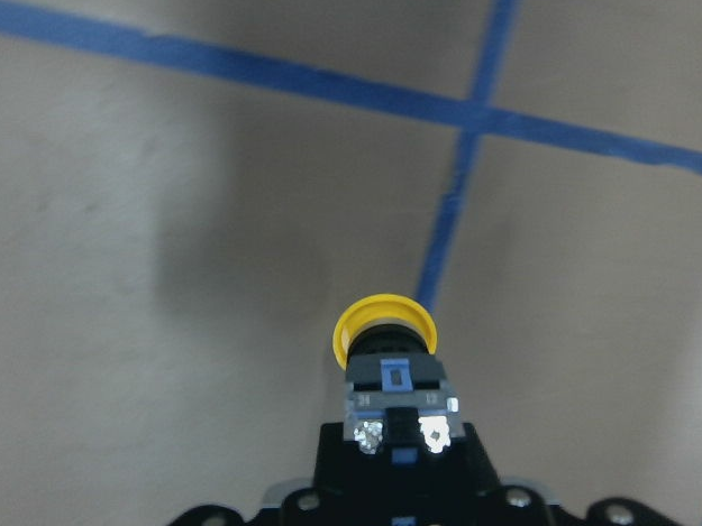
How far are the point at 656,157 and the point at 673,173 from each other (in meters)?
0.013

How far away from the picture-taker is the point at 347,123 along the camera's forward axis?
0.195 m

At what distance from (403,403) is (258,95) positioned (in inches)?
4.61

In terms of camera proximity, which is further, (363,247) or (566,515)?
(363,247)

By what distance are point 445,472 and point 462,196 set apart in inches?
4.80

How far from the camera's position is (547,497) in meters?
0.108

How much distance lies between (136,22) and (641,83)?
193 mm

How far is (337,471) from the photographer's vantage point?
0.122m

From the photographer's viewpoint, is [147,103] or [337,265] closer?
[147,103]

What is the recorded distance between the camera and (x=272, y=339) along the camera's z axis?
0.708 feet

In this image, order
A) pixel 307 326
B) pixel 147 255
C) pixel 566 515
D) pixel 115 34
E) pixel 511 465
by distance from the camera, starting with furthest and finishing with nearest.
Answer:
pixel 511 465, pixel 307 326, pixel 147 255, pixel 115 34, pixel 566 515

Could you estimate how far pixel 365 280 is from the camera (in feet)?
0.716

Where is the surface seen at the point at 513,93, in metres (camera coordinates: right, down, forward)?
(0.064, -0.066, 0.205)

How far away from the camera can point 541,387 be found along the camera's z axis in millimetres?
254

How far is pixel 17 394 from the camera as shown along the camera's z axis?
0.658 ft

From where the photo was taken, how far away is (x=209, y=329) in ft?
0.684

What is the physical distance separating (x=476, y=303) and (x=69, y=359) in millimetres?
166

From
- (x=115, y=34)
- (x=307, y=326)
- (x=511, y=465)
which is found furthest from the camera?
(x=511, y=465)

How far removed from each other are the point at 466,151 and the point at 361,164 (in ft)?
0.143

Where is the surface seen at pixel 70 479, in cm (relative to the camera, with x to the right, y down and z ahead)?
(-11.5, 8.9, 21.7)

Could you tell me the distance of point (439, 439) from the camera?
126 mm

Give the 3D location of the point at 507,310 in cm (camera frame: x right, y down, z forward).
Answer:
(7.0, 2.1, 23.5)

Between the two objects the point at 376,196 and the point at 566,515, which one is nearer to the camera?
the point at 566,515
